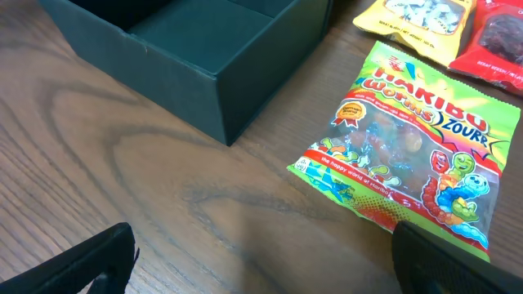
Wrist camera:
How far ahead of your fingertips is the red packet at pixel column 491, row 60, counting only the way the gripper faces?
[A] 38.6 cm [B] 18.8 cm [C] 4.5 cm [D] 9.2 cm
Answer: B
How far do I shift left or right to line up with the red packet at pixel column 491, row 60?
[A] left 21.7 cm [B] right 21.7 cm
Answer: B
